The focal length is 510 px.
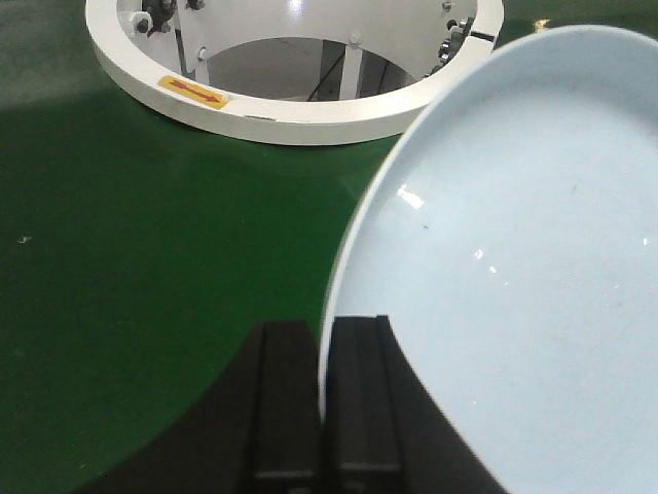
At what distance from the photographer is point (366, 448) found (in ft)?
0.26

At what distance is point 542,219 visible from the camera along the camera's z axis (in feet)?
0.53

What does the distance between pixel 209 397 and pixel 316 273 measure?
379mm

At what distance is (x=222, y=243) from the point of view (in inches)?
18.92

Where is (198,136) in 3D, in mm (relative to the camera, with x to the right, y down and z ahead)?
(-135, -102, 578)

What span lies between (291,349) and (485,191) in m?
0.09

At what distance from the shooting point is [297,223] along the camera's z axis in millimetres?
503

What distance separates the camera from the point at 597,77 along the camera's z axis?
161mm

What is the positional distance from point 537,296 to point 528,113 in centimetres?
5.7

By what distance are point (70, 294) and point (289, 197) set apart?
22.2 centimetres

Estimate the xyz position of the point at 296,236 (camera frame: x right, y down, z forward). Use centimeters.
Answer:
(-2.0, 1.0, 49.3)

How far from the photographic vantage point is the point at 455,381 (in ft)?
0.48

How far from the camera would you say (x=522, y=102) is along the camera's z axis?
0.16m

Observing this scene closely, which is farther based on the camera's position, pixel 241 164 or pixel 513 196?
pixel 241 164

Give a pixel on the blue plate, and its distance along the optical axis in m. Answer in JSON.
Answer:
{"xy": [514, 257], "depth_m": 0.157}

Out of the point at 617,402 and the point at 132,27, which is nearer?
the point at 617,402

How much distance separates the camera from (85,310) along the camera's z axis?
0.42m

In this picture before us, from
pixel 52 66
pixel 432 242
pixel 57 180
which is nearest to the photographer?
pixel 432 242
